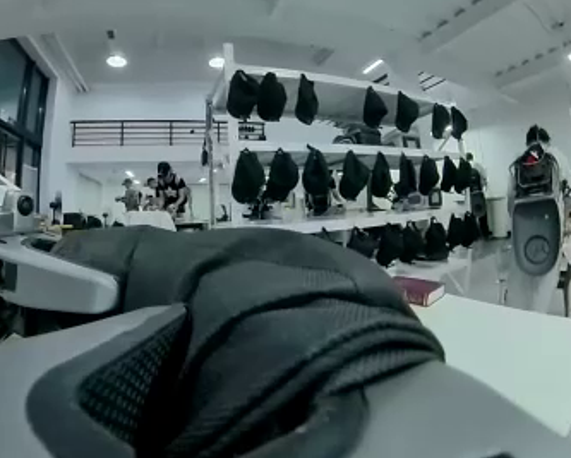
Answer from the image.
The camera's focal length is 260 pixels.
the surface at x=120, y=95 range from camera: 17.2 feet
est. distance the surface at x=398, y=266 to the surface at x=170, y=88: 22.1 feet
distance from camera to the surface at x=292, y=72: 4.2 feet
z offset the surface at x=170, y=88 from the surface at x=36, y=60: 8.6 feet
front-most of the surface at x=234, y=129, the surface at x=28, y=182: The surface at x=234, y=129
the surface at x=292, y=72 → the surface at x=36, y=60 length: 20.1 feet
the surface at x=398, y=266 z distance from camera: 5.5 feet
